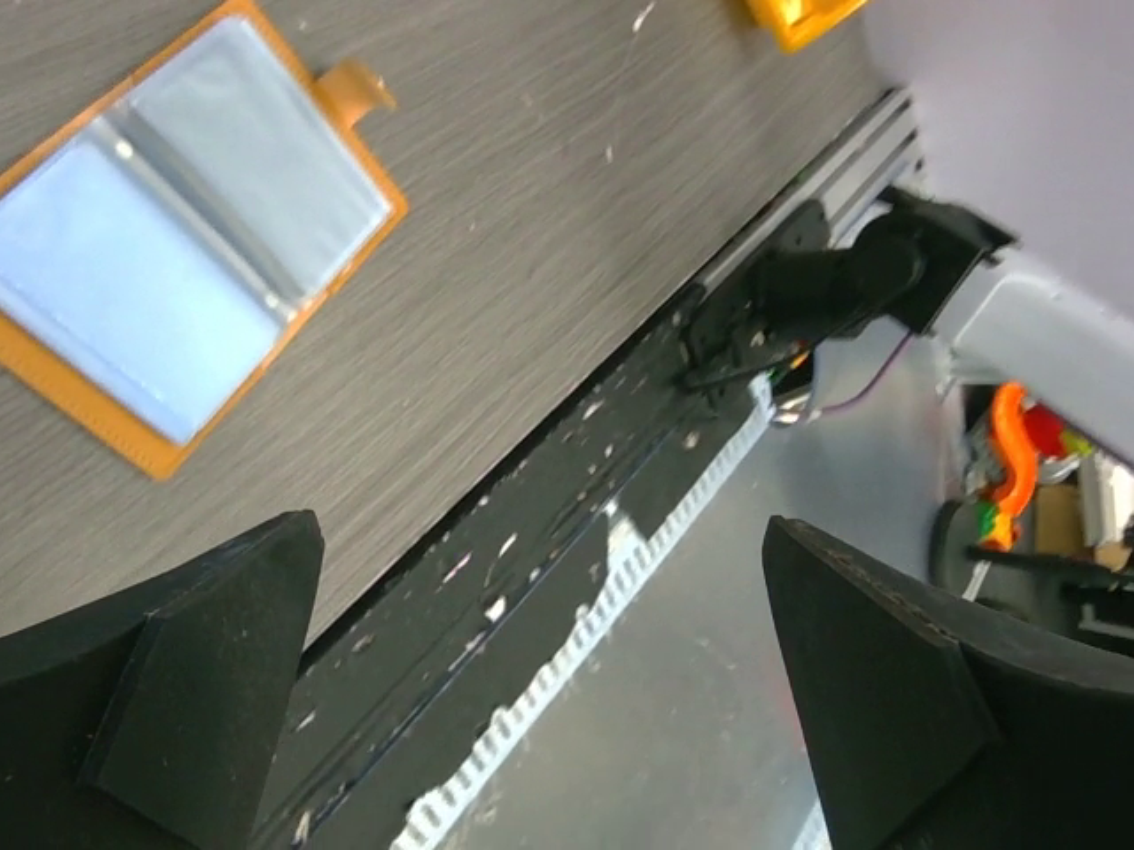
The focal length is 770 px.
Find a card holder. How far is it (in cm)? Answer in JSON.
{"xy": [137, 264], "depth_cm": 26.7}
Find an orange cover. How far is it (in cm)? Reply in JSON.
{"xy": [346, 92], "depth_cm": 31.7}
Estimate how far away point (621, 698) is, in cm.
47.4
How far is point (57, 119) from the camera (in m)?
0.254
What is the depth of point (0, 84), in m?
0.242
